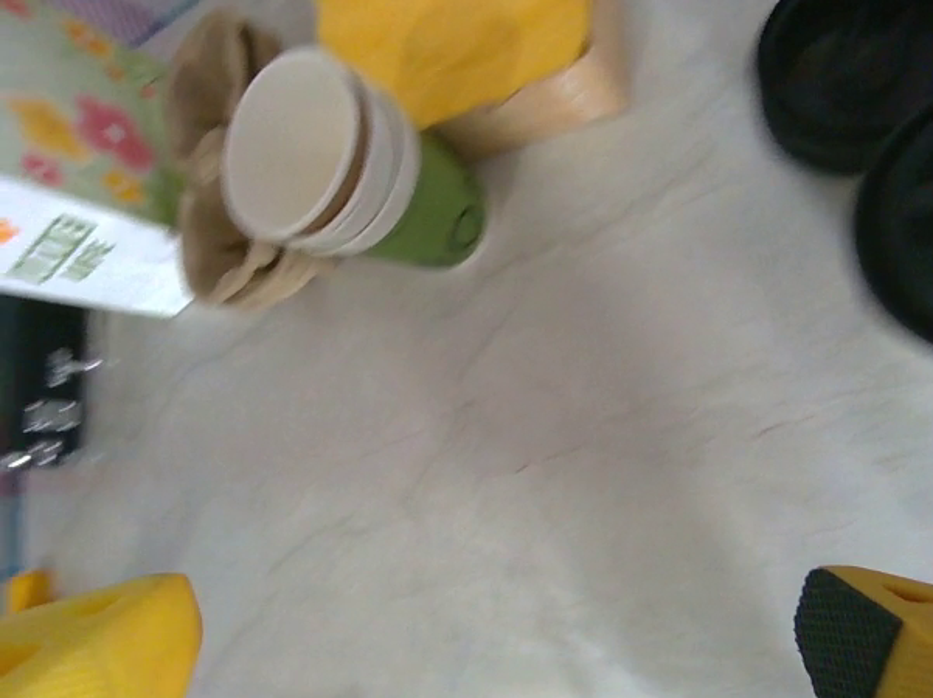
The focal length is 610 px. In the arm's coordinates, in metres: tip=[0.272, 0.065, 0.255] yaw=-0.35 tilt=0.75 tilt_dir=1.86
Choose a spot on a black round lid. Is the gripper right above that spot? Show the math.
Black round lid: pixel (849, 69)
Going straight down, the gripper lands at: (736, 494)
Offset right in the image ≈ 0.064 m
Offset up in the image ≈ 0.187 m
Image right, in the arm's axes = (cos(yaw), sin(yaw)) = (cos(-0.35), sin(-0.35)) = (0.939, -0.343)
Image up, in the arm's axes = (-sin(yaw), cos(yaw)) = (0.343, 0.939)
Move = offset right · image right + offset up · image up = 0.064 · (0.939, -0.343) + 0.187 · (0.343, 0.939) = (0.124, 0.154) m
New position = tip + move = (0.272, 0.065) + (0.124, 0.154) = (0.396, 0.219) m
Distance to move = √(0.124² + 0.154²) = 0.198 m
Lined up (within 0.02 m)? 0.198 ≥ 0.02, so no
